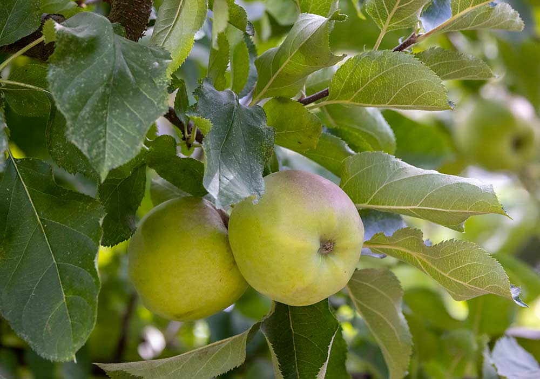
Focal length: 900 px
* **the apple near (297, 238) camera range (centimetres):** 49.1
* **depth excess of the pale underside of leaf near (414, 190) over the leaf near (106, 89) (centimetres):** 10.0
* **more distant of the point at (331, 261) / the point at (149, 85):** point at (331, 261)
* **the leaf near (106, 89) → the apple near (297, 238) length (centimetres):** 13.4
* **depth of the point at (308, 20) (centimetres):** 51.9
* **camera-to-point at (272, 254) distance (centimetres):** 49.0
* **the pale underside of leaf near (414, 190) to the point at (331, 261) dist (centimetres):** 6.9
